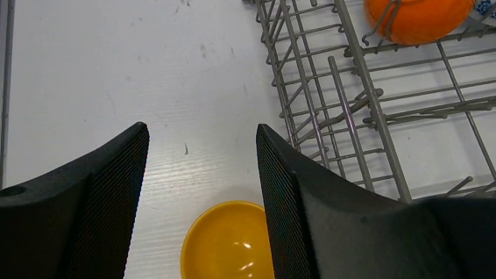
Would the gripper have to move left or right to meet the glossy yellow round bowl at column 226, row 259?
Right.

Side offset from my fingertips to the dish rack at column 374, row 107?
0.098 m right.

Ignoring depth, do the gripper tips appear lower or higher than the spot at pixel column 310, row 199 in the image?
Higher.

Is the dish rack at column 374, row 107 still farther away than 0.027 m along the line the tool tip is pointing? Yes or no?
Yes.

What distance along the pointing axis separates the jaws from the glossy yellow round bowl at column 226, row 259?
0.012 m.

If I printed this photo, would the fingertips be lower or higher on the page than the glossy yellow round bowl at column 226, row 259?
Higher.

